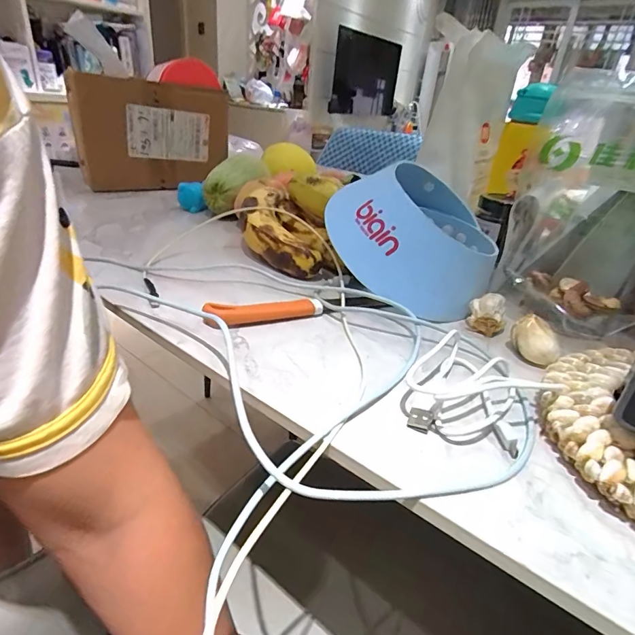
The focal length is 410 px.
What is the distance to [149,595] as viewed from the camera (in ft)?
0.70

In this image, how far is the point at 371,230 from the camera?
0.37 metres

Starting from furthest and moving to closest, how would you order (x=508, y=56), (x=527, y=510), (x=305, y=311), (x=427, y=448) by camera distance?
1. (x=508, y=56)
2. (x=305, y=311)
3. (x=427, y=448)
4. (x=527, y=510)

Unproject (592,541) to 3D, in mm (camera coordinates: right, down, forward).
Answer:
(123, 101, 183)

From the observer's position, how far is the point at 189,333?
305 millimetres

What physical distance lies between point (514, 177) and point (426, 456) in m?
0.51

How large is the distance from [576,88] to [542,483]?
0.32 m

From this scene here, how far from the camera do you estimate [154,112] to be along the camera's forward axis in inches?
25.04

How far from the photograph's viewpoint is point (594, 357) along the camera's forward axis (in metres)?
0.28

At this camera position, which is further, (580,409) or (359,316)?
(359,316)

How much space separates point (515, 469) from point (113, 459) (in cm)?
20.6

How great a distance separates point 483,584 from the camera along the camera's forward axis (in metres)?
0.41

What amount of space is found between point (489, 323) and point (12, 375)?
0.31 meters

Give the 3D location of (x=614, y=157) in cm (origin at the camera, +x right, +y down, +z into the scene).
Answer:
(22.5, -12.2, 30.9)

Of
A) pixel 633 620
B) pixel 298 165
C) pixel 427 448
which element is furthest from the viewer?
pixel 298 165

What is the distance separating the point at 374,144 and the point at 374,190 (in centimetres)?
97.9

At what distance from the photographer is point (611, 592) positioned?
16.3cm

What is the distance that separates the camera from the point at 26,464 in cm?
17.3

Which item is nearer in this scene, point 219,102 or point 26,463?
point 26,463

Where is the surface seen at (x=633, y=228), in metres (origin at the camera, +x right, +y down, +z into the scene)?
(0.237, -0.067, 0.306)

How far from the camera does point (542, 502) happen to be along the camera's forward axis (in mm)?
200

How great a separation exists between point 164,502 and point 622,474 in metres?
0.23

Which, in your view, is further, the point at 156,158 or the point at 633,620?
the point at 156,158
